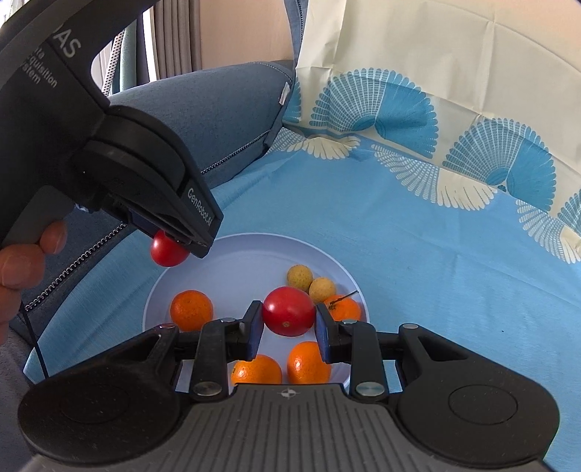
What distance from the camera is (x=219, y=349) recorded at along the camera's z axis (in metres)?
0.076

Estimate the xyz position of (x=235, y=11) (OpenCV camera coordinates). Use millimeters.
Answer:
(-179, -738, 673)

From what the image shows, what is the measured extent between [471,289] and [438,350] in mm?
280

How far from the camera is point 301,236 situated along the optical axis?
0.341m

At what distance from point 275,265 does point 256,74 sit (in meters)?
0.411

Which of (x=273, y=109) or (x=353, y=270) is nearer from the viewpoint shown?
(x=353, y=270)

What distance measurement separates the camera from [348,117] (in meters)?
0.514

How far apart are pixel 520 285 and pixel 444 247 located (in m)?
0.135

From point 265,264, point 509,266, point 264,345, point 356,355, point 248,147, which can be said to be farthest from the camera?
point 248,147

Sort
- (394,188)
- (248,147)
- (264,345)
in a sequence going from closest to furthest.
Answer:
(264,345)
(394,188)
(248,147)

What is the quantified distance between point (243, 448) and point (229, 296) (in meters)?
0.229

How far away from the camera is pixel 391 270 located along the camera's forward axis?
0.309 meters

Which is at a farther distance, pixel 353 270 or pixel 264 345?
pixel 353 270

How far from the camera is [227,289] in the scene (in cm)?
26.6

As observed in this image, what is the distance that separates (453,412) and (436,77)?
56.0 cm

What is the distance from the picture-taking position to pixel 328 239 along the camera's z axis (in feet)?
1.117

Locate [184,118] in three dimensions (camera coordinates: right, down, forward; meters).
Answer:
(-0.146, -0.164, 0.342)

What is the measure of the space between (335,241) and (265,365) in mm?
194

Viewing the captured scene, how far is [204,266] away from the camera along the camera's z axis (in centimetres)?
28.0

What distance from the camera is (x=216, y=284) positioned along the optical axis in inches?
10.53

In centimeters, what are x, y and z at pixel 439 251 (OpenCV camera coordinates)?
(20.1, 2.0, 33.6)

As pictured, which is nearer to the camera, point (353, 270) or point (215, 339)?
point (215, 339)

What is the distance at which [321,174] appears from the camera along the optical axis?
456mm
